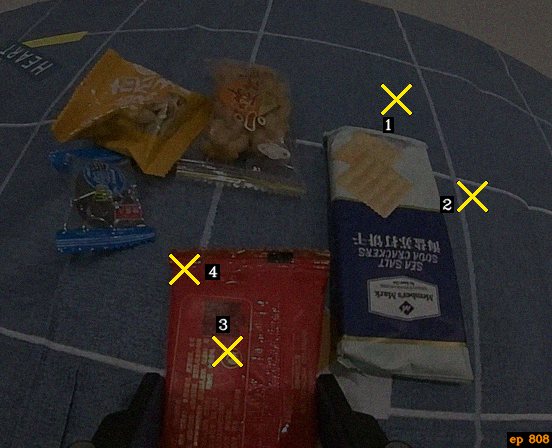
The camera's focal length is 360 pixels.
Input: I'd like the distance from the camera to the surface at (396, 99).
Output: Approximately 8.7 in.
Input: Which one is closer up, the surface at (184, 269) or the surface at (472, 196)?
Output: The surface at (184, 269).
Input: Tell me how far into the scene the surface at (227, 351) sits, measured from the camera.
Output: Approximately 4.3 in.
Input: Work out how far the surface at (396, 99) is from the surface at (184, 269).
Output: Approximately 7.1 in.
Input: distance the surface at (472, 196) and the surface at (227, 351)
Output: Approximately 6.2 in.
